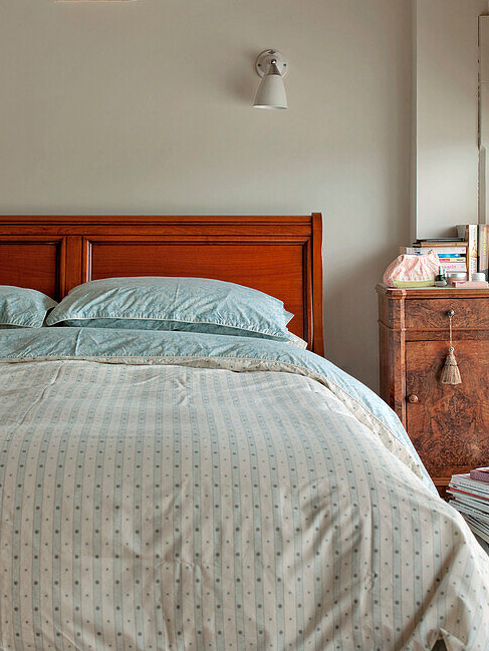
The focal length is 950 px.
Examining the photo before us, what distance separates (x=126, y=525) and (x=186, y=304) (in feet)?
5.77

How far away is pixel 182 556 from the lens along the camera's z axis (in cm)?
183

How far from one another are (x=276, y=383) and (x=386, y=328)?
140 cm

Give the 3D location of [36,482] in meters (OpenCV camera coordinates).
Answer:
(-0.42, 0.32, 1.89)

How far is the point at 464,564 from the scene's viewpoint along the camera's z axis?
181cm

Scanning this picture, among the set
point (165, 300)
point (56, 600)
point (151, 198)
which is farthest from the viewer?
point (151, 198)

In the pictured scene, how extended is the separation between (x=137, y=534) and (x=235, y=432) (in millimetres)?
338

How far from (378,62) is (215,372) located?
79.5 inches

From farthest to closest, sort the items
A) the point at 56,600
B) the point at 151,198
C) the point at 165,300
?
the point at 151,198
the point at 165,300
the point at 56,600

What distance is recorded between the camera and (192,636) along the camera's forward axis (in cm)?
182

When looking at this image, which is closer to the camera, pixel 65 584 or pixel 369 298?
pixel 65 584

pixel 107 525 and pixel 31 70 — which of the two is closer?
pixel 107 525

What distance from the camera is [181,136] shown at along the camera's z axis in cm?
419

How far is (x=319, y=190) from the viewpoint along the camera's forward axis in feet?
13.9

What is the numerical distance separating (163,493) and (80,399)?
595 mm

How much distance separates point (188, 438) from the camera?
2014 millimetres

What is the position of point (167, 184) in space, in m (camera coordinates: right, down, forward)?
(-0.35, -0.63, 4.20)

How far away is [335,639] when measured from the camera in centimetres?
183

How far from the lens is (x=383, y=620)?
5.96 ft

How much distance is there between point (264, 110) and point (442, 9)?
0.88 meters

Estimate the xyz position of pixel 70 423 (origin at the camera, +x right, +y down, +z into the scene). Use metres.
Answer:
(-0.39, 0.22, 2.12)

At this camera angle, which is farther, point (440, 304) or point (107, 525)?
point (440, 304)

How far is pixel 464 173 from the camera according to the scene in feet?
13.7
